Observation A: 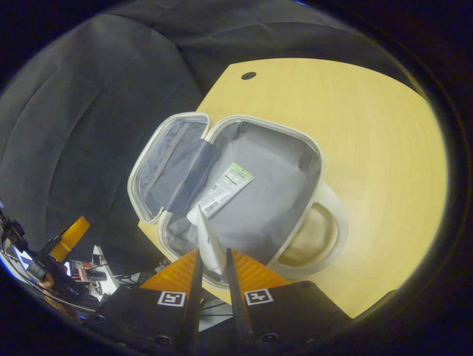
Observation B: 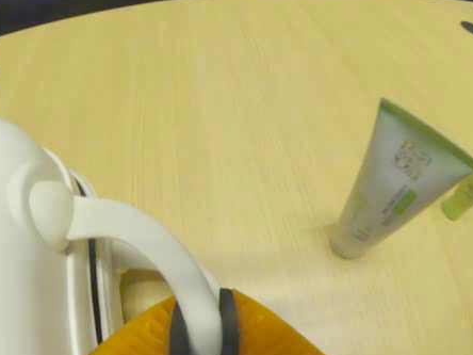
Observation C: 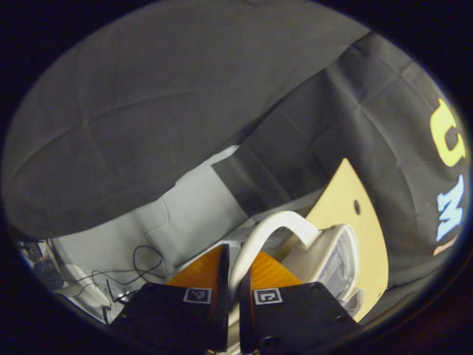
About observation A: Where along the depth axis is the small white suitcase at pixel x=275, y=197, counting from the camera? I'd say 26.3cm.
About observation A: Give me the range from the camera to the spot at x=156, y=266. Close to 98.8cm.
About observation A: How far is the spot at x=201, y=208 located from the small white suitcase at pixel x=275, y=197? 13.5cm or so.
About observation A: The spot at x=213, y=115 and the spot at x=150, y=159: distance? Around 23.7cm.
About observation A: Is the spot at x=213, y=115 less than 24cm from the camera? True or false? False.
